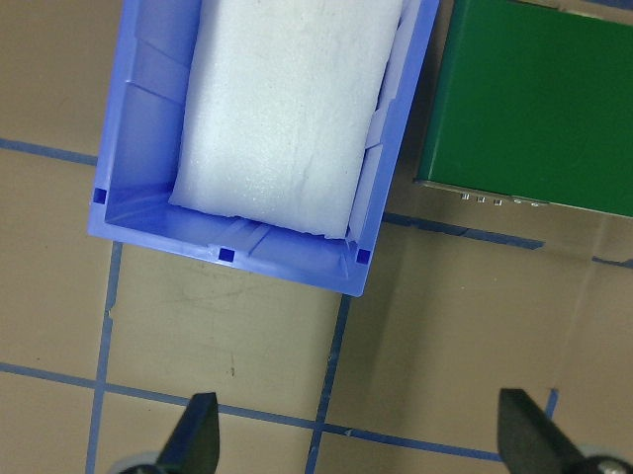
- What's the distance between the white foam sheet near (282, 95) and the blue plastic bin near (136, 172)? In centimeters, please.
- From the white foam sheet near (282, 95) to the blue plastic bin near (136, 172) it is 14.2cm.
